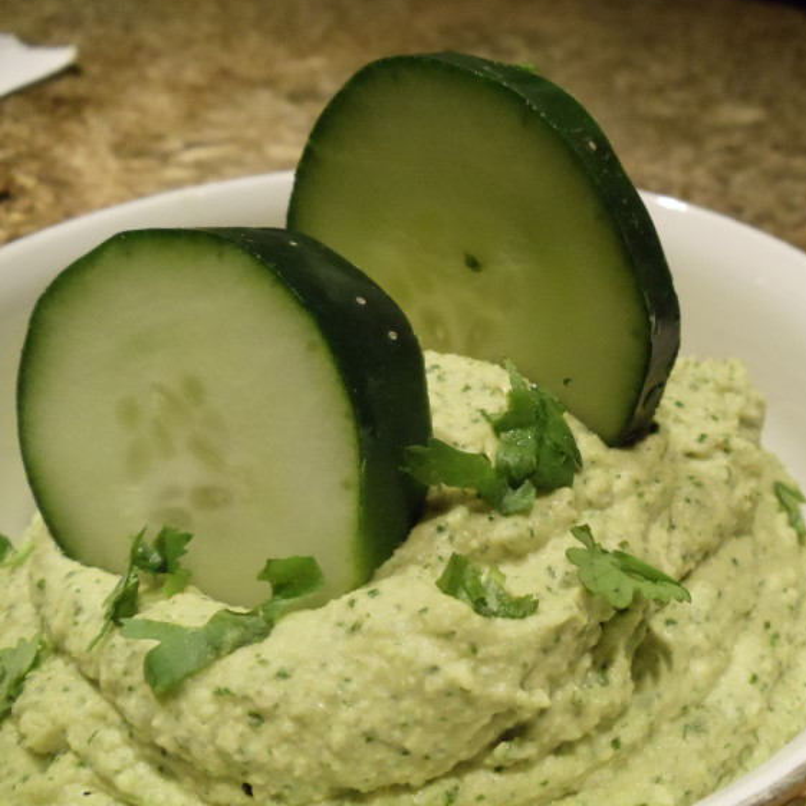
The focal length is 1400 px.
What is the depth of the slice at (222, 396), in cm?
17.0
